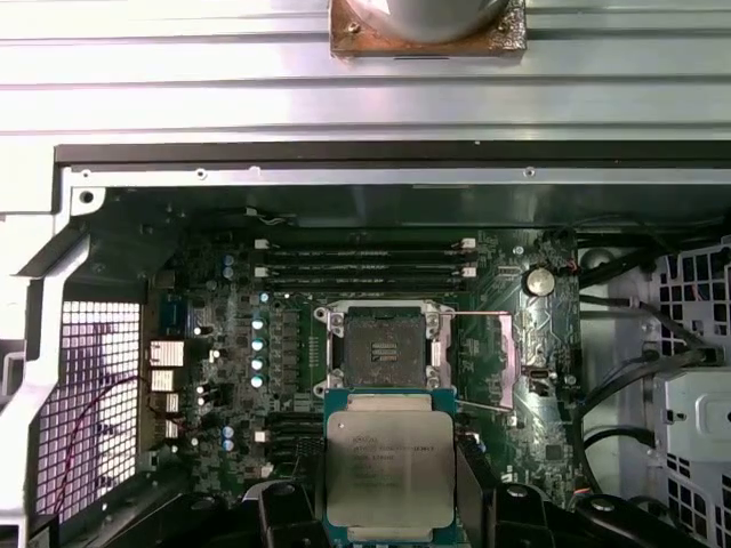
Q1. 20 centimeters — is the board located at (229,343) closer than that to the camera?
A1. No.

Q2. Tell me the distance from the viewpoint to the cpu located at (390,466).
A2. 15 centimeters.

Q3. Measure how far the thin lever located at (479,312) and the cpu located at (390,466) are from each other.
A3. 19 centimeters.

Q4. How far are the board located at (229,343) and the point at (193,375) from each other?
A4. 3 centimeters.

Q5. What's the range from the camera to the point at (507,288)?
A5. 33 centimeters.

